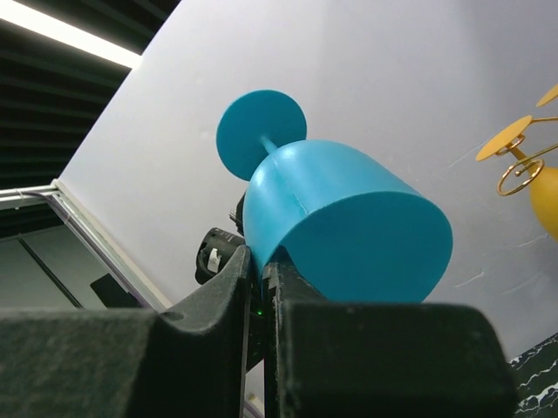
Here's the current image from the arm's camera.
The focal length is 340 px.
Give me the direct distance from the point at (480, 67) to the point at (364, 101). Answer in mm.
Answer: About 196 mm.
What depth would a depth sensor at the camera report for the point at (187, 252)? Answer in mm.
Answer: About 792 mm.
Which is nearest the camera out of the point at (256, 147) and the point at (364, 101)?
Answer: The point at (256, 147).
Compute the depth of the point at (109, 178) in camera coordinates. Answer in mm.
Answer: About 819 mm.
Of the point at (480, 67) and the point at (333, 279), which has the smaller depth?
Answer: The point at (333, 279).
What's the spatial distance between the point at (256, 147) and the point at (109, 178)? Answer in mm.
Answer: About 688 mm.
